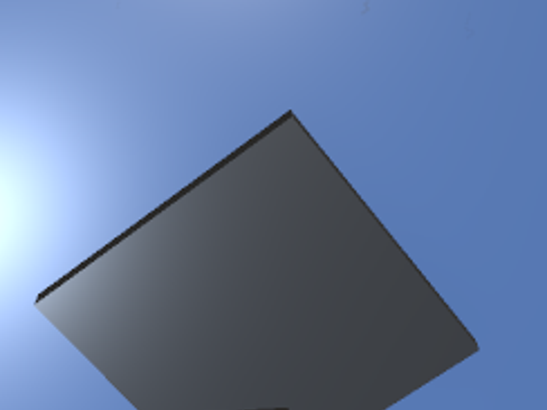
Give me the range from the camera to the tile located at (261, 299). From where the picture was taken, the tile located at (261, 299) is about 13.5 centimeters away.
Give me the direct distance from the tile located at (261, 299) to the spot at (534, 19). The direct distance between the tile located at (261, 299) and the spot at (534, 19) works out to 5.6 centimeters.
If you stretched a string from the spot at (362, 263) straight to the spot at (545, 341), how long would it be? The vector from the spot at (362, 263) to the spot at (545, 341) has a length of 3.4 centimeters.
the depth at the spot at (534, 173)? From where the picture was taken, the spot at (534, 173) is about 13.2 centimeters away.
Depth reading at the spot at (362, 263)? The spot at (362, 263) sits 13.3 centimeters from the camera.
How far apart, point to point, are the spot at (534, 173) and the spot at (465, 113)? Taking depth into account, the spot at (534, 173) and the spot at (465, 113) are 1.4 centimeters apart.
